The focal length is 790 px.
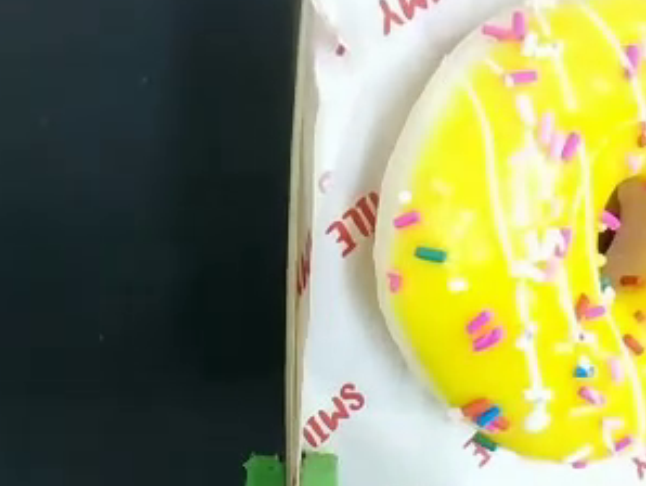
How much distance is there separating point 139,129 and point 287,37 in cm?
4.7

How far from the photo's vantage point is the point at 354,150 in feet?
0.494

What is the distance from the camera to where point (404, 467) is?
16.3cm

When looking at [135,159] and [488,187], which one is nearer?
[488,187]

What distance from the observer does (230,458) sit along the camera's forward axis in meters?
0.218

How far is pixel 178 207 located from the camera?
211 millimetres

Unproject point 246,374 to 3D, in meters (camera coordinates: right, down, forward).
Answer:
(-0.021, 0.036, 0.215)

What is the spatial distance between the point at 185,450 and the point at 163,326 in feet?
0.119

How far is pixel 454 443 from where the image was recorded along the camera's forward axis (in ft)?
0.540

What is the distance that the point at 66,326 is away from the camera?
21.3 cm

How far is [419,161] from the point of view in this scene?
5.39 inches

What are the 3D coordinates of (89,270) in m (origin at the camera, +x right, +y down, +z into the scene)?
(-0.064, 0.007, 0.212)

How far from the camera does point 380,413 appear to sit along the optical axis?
160 mm

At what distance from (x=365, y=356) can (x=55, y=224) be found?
0.102 m

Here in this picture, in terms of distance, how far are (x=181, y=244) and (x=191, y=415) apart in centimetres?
4.8

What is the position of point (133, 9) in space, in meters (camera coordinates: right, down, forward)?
(-0.052, -0.064, 0.205)

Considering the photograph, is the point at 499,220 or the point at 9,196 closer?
the point at 499,220

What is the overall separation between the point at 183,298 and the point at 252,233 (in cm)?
2.6

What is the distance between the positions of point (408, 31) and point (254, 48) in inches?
2.72

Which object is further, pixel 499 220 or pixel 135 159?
pixel 135 159

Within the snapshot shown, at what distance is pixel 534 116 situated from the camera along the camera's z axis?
0.131 m
